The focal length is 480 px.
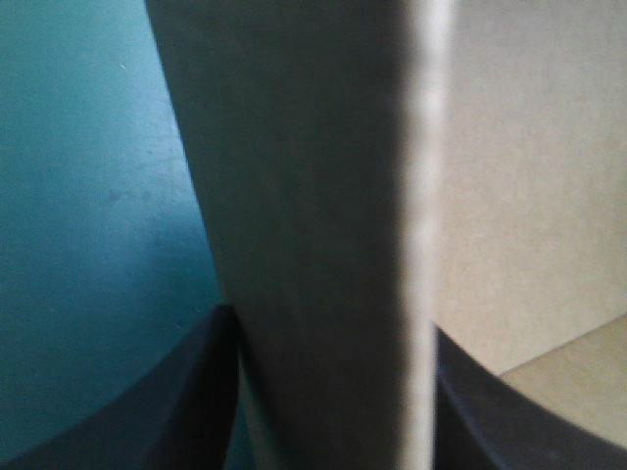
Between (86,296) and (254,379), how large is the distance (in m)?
0.181

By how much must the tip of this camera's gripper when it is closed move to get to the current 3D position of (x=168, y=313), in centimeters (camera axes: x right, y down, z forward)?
(-8.1, 2.7, 15.3)

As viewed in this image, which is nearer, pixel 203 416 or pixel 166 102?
pixel 203 416

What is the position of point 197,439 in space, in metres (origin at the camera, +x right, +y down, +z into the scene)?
(-0.019, 0.038, 0.081)

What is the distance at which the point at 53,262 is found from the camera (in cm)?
25.8

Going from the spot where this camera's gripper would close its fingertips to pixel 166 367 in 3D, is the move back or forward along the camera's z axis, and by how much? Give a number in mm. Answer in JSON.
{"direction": "back", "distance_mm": 33}

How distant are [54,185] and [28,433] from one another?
0.127 meters

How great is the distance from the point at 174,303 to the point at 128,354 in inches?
1.39

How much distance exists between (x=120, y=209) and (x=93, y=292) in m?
0.047

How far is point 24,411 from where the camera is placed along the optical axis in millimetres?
246

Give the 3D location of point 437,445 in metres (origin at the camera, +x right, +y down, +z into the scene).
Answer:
(0.021, 0.039, 0.081)

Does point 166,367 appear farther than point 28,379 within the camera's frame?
No

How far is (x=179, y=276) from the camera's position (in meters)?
0.277

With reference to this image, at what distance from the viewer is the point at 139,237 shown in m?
0.272

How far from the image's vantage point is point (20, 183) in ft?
0.840

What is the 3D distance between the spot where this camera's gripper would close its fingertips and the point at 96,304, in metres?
0.184

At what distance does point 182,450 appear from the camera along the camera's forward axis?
0.072 meters

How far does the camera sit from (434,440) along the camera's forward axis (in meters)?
0.082

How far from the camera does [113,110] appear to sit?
0.274 metres

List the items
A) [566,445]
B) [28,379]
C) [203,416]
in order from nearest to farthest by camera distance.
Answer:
1. [566,445]
2. [203,416]
3. [28,379]

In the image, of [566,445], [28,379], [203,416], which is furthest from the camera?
[28,379]

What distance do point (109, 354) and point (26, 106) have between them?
0.140m

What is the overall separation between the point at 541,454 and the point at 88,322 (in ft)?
0.819

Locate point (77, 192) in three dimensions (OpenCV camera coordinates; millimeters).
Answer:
(-126, -10, 264)

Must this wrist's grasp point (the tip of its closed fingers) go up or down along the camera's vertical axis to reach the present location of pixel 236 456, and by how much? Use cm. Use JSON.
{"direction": "down", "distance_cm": 10.8}

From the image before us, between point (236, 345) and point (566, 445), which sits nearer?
point (566, 445)

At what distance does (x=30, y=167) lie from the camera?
0.848 ft
